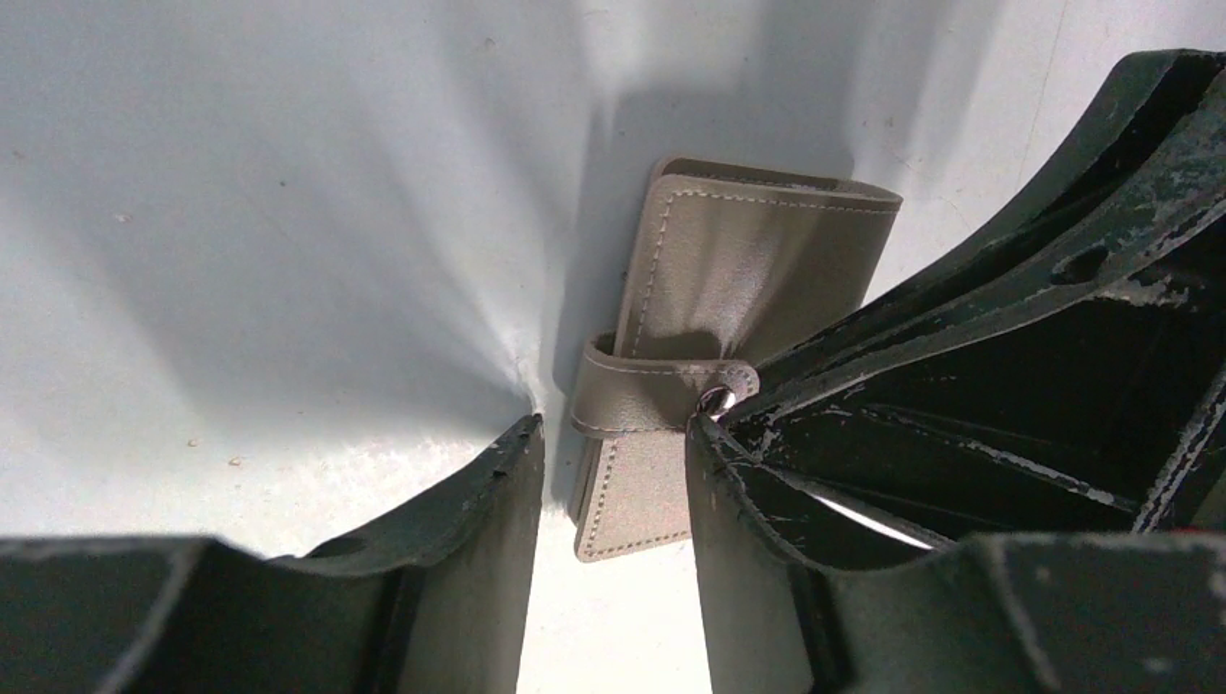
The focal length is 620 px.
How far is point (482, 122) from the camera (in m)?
0.11
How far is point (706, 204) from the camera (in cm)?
13.2
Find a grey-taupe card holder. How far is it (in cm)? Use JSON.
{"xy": [759, 245], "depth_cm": 14.3}
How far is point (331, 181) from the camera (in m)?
0.10
